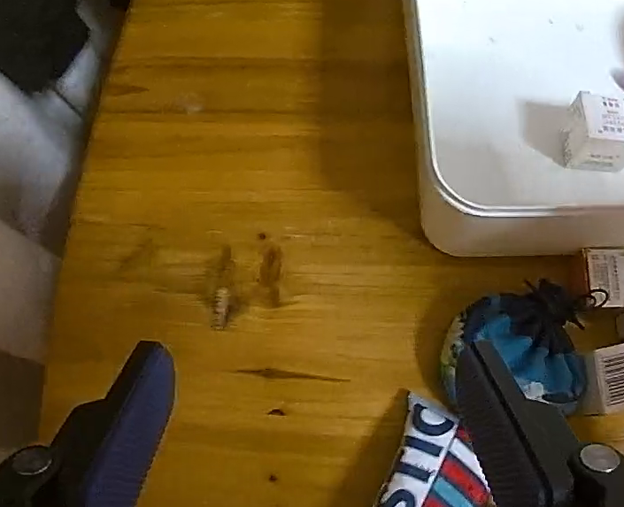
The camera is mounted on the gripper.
What's the spatial distance between pixel (x=350, y=342) and pixel (x=172, y=173) (m)?
=> About 0.156 m.
I need to know which of pixel (x=300, y=466) and pixel (x=172, y=173) is farther from the camera.
=> Pixel (x=172, y=173).
Tell me the distance between the camera and pixel (x=378, y=504). [m]
=> About 0.226 m.
Is the gap between the camera and pixel (x=350, y=342) smaller than 0.37 m? Answer yes or no.
=> Yes.
